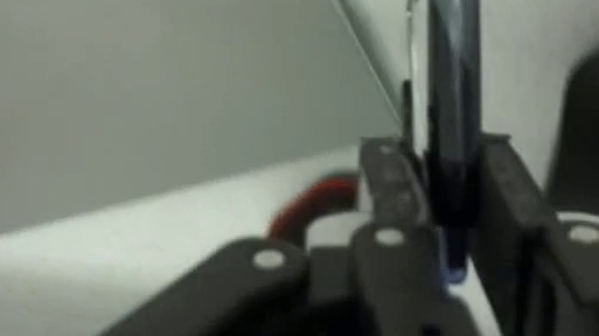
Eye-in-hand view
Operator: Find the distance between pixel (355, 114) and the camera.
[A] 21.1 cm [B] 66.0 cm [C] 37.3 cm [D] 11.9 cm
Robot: [C]
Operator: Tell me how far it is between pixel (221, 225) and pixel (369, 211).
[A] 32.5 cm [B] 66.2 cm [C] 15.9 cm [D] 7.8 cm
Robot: [A]
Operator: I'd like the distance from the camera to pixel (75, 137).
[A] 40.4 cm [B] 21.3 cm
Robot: [A]
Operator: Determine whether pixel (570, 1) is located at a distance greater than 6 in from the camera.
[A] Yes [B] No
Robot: [A]
